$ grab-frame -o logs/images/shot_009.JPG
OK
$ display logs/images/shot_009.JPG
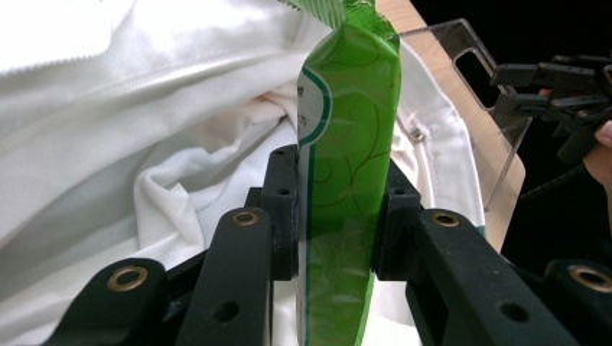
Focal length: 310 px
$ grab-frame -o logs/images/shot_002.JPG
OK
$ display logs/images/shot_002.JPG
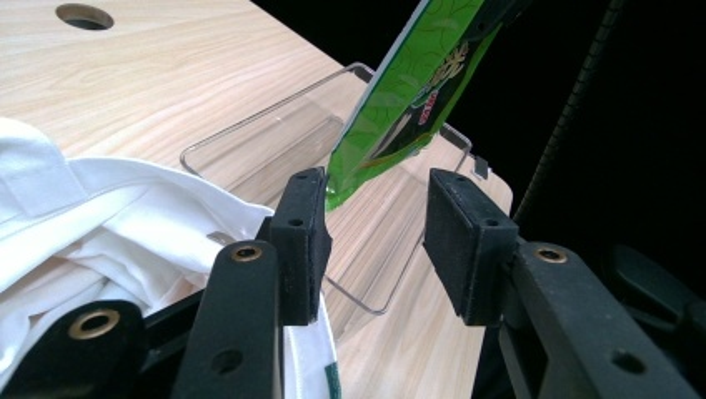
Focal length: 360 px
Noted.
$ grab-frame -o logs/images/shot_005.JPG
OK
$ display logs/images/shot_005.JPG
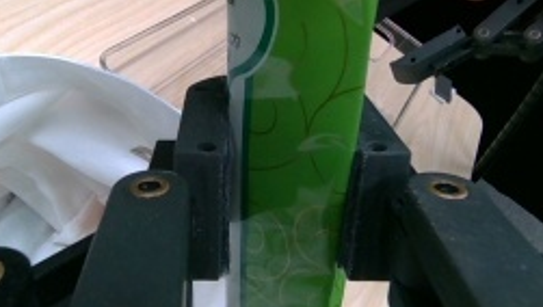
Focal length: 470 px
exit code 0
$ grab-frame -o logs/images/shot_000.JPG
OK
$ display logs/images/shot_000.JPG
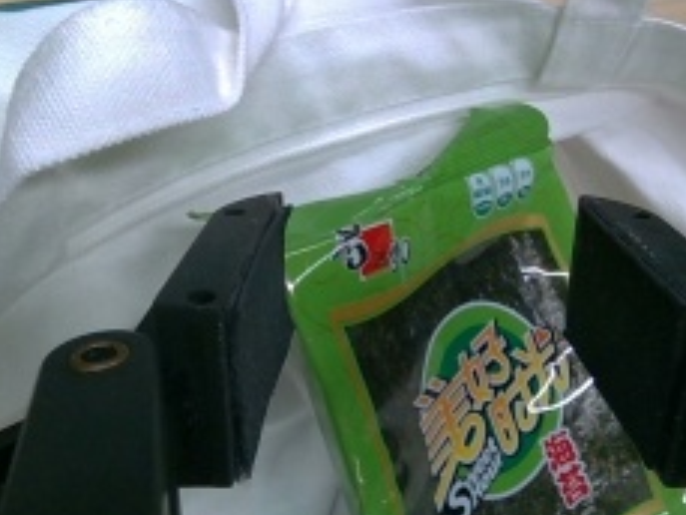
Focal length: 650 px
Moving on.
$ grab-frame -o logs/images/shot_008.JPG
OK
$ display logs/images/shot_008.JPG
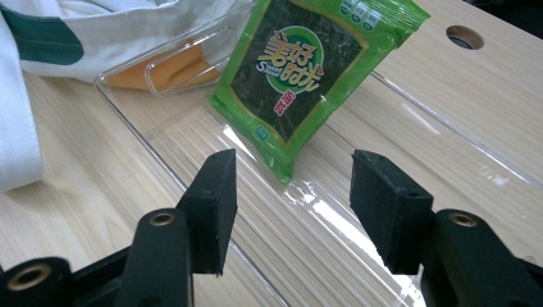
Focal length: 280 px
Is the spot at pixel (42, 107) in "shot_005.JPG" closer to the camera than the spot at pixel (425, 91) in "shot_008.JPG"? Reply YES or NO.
YES

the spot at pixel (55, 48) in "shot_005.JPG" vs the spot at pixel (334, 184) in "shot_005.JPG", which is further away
spot at pixel (55, 48) in "shot_005.JPG"

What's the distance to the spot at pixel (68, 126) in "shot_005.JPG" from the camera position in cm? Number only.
21.7

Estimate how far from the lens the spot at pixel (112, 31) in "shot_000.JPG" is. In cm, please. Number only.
13.0

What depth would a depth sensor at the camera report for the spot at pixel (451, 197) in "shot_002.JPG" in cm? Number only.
9.4

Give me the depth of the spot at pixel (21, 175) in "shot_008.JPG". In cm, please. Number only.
18.7

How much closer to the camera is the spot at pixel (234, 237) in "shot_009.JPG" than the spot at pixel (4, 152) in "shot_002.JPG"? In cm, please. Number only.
7.2

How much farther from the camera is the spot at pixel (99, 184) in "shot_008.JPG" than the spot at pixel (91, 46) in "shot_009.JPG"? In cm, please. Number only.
13.0

